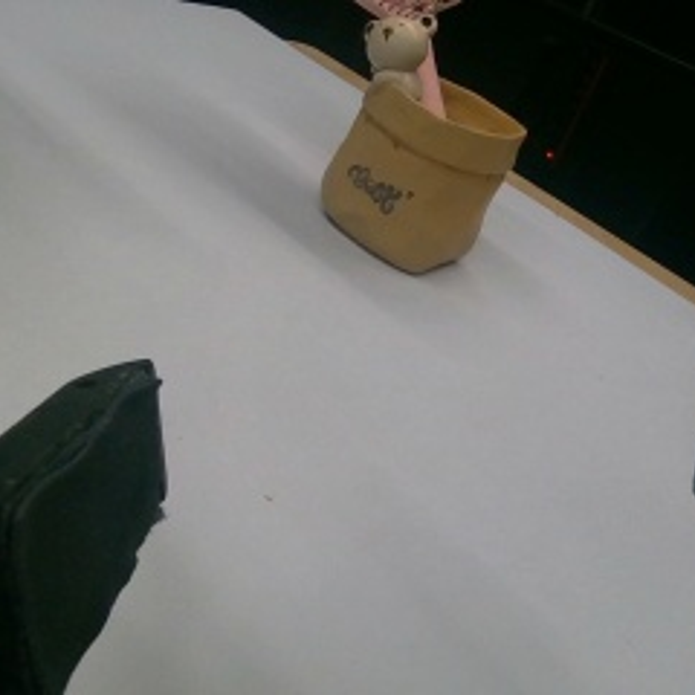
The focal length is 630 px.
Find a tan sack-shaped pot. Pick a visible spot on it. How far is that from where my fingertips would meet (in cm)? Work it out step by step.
Where the fingertips would meet: pixel (428, 384), depth ≈ 11.2 cm
Tan sack-shaped pot: pixel (424, 172), depth ≈ 28.6 cm
Forward = object depth - fingertip depth = 28.6 - 11.2 = 17.4 cm
Right of the fingertips ≈ 1.2 cm
Down from the fingertips ≈ -8.6 cm
Straight-line distance = √(forward² + right² + down²) = √(17.4² + 1.2² + (-8.6)²) = 19.4 cm
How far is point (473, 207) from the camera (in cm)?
30.4
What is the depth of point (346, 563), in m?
0.172
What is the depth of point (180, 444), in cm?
18.5
